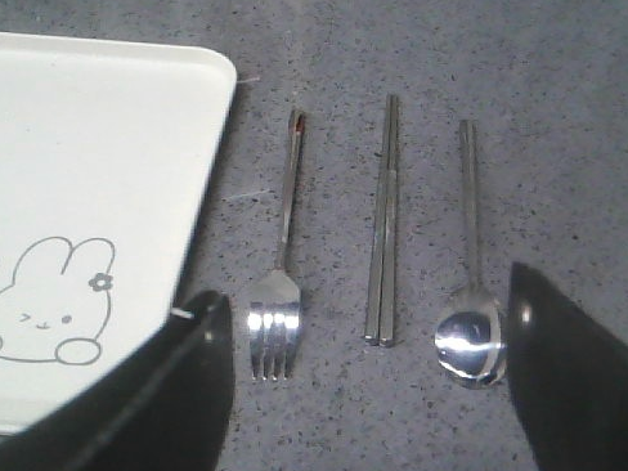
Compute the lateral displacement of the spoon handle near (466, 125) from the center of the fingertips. 2.6 inches right.
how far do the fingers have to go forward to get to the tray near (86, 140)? 10.8 inches.
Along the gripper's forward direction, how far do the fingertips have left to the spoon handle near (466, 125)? 12.0 inches.
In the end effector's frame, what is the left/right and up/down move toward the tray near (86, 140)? 6.9 inches left; 2.2 inches down.
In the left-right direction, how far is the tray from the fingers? 6.9 inches left.
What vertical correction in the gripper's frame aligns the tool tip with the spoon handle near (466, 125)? 2.2 inches down.
